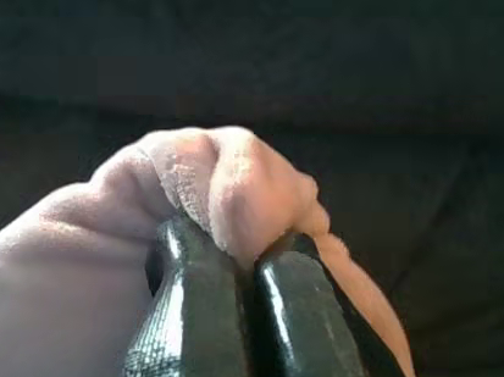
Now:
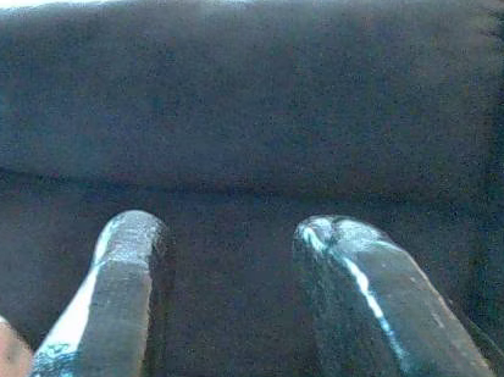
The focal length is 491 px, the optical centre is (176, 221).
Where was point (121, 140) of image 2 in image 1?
[139, 60]
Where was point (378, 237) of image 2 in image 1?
on the gripper
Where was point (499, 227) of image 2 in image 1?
out of view
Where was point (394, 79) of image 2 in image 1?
out of view
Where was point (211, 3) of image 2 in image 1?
out of view
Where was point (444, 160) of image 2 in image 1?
out of view
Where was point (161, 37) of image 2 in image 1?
out of view
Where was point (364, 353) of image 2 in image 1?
on the gripper
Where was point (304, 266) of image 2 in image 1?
on the gripper
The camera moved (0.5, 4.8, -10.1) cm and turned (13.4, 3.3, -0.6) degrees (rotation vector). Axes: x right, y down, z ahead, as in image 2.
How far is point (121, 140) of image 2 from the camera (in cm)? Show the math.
Same point in image 1: (139, 60)
Lens distortion: small
Corrected for the turn = (139, 60) rotated by (-13.4, -3.3, 0.6) degrees = (114, 179)
Disparity in y = 179 - 140 = 39 px
Pixels from centre = 179 - 221 = -42 px
Depth = (focal length × move down - pixels from centre × move ahead) / disparity = (491 × 4.8 - (-42) × (-10.1)) / 39 = (2356.8 - 424.2) / 39 = 1932.6 / 39 = 49.6 cm
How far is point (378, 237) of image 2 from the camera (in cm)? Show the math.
Same point in image 1: it moves with the camera, so can't triangulate
Depth ≈ 8.1 cm
